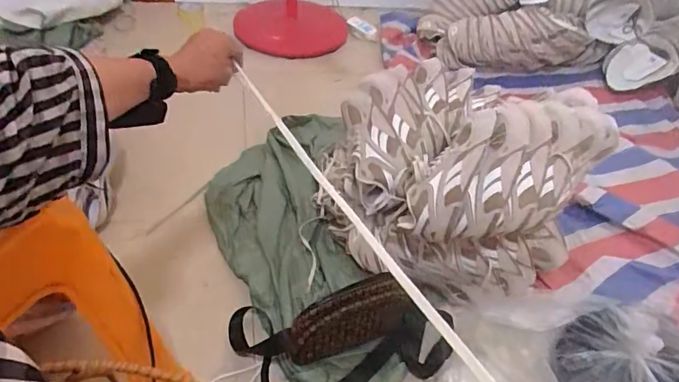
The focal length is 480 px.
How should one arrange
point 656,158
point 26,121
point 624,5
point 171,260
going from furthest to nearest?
point 624,5, point 656,158, point 171,260, point 26,121

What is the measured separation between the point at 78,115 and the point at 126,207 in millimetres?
770

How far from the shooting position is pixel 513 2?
1.72 m

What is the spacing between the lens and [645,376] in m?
0.80

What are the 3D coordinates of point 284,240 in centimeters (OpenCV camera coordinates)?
(-12.3, 11.2, 108.3)

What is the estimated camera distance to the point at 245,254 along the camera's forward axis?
103.8 cm

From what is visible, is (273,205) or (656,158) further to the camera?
(656,158)

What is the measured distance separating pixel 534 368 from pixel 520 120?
42.4cm

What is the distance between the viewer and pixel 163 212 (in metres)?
1.15

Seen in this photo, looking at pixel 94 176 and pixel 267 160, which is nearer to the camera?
pixel 94 176

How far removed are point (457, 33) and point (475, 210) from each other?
3.406 feet

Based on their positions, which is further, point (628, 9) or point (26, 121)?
point (628, 9)

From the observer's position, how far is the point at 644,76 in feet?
5.32

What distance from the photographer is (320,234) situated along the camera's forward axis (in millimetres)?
1093

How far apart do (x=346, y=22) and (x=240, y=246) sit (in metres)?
1.14

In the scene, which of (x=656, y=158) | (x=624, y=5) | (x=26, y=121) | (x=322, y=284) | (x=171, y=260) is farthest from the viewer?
(x=624, y=5)

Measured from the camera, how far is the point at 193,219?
112.3cm

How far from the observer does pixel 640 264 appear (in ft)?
3.54

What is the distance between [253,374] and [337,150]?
501 mm

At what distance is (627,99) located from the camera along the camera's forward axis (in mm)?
1592

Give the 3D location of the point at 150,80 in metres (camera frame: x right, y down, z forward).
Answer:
(-0.198, -0.116, 0.502)

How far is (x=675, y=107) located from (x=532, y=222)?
1161 millimetres

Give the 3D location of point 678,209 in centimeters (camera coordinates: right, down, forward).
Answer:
(85.9, 4.7, 121.4)
